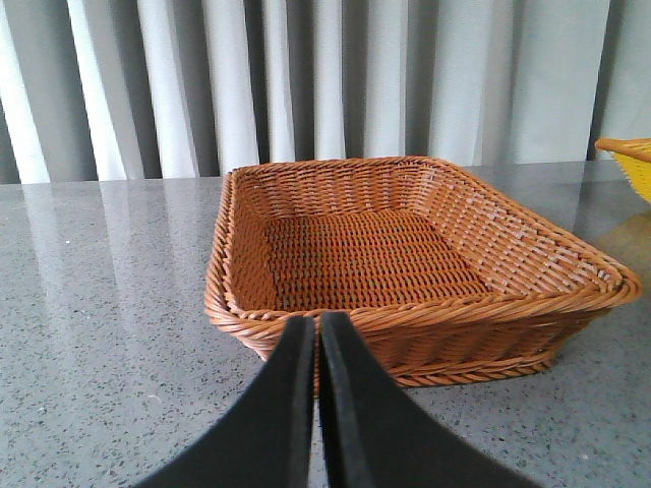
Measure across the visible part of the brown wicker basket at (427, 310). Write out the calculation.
Actual size ≈ 24.9 cm
Opposite edges: (214, 233), (613, 308)
Apparent size = √((613 − 214)² + (308 − 233)²) = 406 px
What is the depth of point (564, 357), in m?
0.323
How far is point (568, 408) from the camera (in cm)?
28.0
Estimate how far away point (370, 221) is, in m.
0.527
